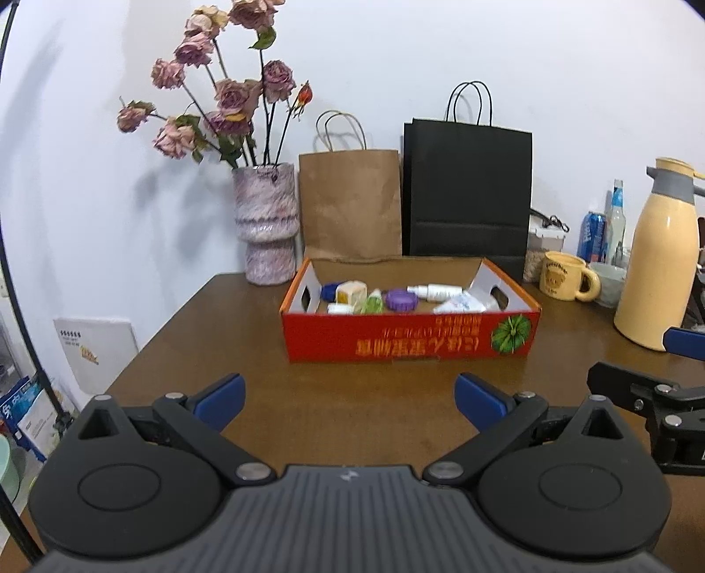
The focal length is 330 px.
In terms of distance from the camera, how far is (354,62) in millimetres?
582

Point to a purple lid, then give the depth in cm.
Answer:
(401, 300), 53.4 cm

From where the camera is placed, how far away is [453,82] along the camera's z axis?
1.938 ft

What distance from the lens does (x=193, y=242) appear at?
2.426 feet

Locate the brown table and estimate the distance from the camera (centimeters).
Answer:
(344, 414), 31.9 centimeters

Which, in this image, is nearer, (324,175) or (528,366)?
(528,366)

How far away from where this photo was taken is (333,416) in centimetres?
31.8

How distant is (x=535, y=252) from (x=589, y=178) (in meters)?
0.311

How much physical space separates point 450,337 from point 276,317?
0.282m

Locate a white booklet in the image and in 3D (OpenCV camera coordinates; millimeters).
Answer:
(95, 348), at (-867, 185, 858)

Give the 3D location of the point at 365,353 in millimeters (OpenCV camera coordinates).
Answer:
(18, 72, 399)

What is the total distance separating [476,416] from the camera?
114 mm

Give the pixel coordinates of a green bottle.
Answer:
(373, 304)

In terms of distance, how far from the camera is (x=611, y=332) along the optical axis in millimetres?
439

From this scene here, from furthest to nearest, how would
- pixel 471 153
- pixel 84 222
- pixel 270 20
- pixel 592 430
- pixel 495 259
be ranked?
pixel 84 222
pixel 495 259
pixel 471 153
pixel 270 20
pixel 592 430

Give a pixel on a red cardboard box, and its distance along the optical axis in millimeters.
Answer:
[410,342], 390 millimeters

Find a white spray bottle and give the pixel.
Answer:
(434, 290)

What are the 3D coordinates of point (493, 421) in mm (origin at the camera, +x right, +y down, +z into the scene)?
(49, 44, 100)

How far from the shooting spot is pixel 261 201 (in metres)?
0.580

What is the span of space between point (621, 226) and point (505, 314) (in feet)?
2.091

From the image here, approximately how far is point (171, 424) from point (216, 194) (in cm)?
72.7

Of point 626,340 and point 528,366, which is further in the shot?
point 626,340

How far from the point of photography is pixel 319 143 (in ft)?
2.150
